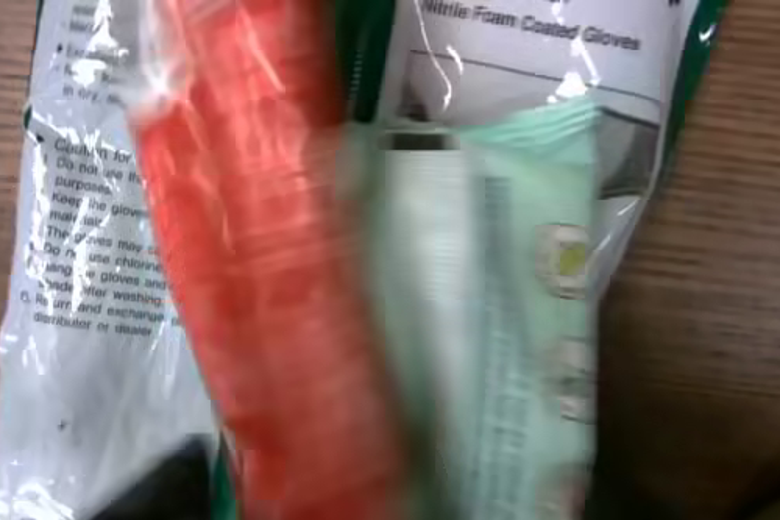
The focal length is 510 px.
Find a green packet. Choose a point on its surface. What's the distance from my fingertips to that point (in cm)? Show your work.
Where the fingertips would meet: pixel (382, 461), depth ≈ 9.5 cm
Green packet: pixel (484, 194), depth ≈ 8.4 cm
Forward = object depth - fingertip depth = 8.4 - 9.5 = -1.1 cm
Right of the fingertips ≈ 1.7 cm
Down from the fingertips ≈ -4.8 cm
Straight-line distance = √(forward² + right² + down²) = √((-1.1)² + 1.7² + (-4.8)²) = 5.2 cm
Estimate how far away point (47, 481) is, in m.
0.110
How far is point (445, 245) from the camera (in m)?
0.082
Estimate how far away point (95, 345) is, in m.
0.107
